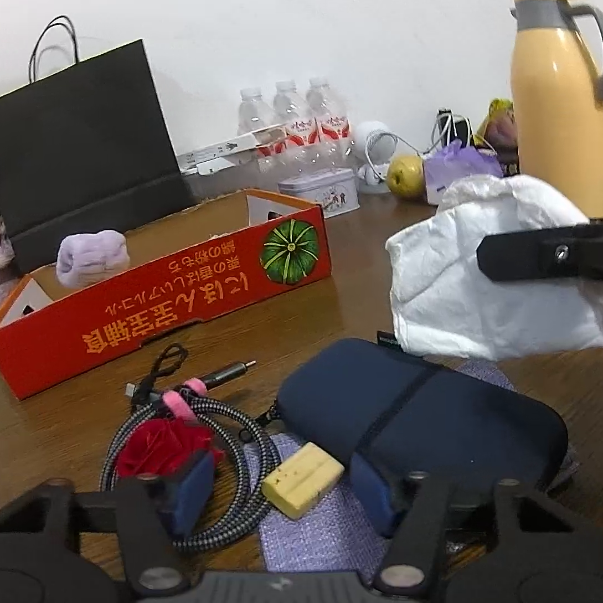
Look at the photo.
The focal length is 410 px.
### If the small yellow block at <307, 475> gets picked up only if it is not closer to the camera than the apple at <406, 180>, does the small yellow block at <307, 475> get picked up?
No.

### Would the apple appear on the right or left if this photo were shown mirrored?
Left.

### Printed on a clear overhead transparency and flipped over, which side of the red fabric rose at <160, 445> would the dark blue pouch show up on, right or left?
Left.

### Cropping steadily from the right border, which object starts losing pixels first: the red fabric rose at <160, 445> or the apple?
The apple.

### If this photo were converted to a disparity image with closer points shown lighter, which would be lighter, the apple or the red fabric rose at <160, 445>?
The red fabric rose.

